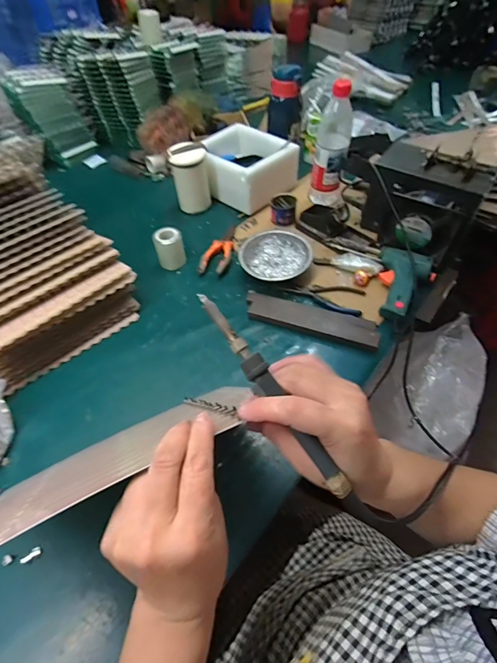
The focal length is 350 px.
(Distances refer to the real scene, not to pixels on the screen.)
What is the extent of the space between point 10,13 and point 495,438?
9.452ft

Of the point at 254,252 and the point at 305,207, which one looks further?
the point at 305,207

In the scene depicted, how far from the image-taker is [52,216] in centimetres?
56.6

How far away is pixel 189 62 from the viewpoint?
3.039 feet

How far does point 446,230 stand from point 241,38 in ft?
5.307

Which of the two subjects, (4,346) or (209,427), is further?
(4,346)

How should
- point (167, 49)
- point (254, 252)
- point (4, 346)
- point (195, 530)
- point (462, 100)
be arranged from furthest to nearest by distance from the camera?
1. point (462, 100)
2. point (167, 49)
3. point (254, 252)
4. point (4, 346)
5. point (195, 530)

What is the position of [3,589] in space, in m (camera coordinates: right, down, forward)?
(-0.257, 0.270, 0.369)

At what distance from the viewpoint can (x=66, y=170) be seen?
0.911 meters

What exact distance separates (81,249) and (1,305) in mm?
136

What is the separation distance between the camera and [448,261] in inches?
25.94

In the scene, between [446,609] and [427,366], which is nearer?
[446,609]

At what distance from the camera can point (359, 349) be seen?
1.783 feet

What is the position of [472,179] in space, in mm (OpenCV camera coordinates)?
(360, -243, 567)

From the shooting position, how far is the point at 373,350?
540 millimetres

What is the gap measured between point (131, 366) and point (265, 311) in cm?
22.9

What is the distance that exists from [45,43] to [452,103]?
1.246 meters

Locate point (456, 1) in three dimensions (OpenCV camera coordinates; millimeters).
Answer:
(672, -1067, 1142)

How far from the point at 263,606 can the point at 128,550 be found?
279 mm

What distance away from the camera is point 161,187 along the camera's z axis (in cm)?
83.6

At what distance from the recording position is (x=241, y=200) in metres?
0.746

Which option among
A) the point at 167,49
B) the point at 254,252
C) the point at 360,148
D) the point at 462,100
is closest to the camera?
the point at 254,252

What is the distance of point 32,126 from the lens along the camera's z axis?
2.731 feet
